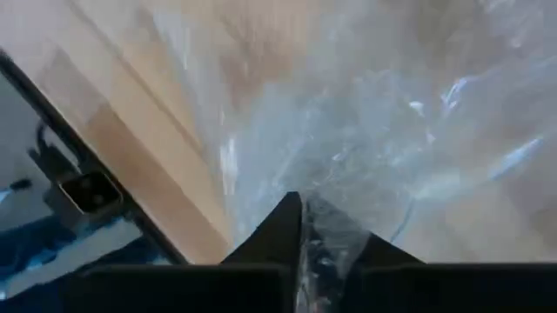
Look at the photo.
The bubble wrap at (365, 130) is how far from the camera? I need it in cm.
Estimated at 22.5 cm.
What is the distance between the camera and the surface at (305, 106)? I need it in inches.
Roughly 9.0 in.
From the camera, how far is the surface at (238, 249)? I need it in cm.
Roughly 6.3 cm from the viewpoint.
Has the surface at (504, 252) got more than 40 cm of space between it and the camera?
no
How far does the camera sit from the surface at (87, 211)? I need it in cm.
23.8 cm or so.
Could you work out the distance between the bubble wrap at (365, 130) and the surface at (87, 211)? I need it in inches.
I'd say 9.5 in.
